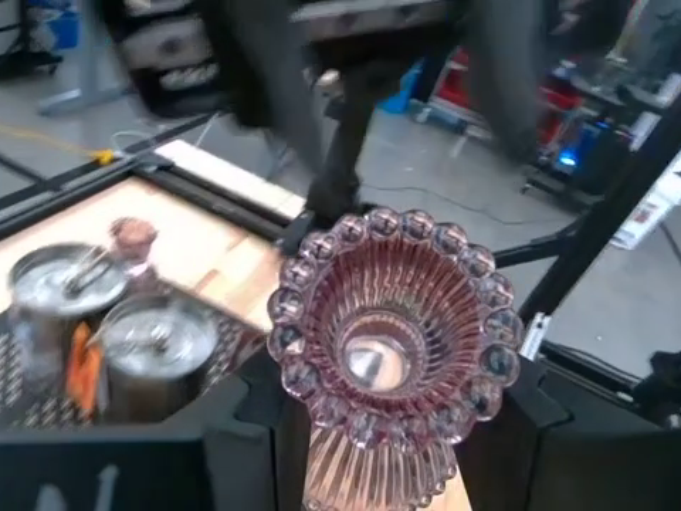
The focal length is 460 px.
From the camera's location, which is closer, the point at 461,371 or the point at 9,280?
the point at 461,371

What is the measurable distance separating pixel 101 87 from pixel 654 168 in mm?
3504

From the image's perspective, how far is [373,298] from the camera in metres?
0.077

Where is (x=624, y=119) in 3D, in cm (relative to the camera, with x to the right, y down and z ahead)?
(266.3, -126.8, 430.8)

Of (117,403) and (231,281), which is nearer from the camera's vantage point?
(117,403)

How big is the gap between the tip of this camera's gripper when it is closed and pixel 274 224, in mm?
756

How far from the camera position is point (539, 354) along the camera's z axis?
2.703 ft

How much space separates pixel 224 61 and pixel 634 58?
5659 mm

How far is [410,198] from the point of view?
135.56 inches

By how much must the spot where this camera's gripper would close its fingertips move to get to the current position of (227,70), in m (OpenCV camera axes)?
(-0.045, -0.080, 0.038)

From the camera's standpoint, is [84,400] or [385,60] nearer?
[385,60]

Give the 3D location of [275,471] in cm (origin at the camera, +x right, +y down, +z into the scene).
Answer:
(-0.9, 2.9, 6.2)

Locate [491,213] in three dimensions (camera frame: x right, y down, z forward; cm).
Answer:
(121.1, -33.5, 370.1)

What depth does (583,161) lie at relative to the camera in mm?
4564

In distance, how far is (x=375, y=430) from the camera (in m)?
0.065

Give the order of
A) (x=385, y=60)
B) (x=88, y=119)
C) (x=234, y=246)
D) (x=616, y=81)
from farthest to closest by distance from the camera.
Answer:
(x=616, y=81)
(x=88, y=119)
(x=234, y=246)
(x=385, y=60)

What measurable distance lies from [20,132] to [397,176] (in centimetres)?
252.4

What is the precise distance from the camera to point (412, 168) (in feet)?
12.802

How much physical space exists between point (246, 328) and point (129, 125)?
3018 millimetres

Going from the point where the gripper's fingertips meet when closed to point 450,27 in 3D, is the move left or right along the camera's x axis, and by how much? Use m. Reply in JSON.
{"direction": "right", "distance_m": 0.031}

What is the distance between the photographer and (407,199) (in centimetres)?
340.6

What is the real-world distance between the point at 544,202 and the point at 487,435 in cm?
463.5

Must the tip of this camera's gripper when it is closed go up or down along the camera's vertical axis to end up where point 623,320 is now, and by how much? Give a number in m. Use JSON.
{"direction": "down", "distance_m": 0.383}

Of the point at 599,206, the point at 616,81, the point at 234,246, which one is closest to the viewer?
the point at 599,206

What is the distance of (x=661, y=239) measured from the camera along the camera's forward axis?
164.22 inches

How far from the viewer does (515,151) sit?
10.9cm

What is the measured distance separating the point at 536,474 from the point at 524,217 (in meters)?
4.071
